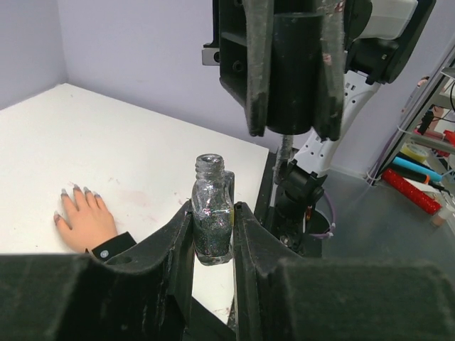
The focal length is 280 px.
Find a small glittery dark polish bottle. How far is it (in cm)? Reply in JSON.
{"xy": [212, 198], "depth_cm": 11.1}
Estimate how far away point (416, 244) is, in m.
0.680
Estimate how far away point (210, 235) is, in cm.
11.2
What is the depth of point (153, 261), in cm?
7.4
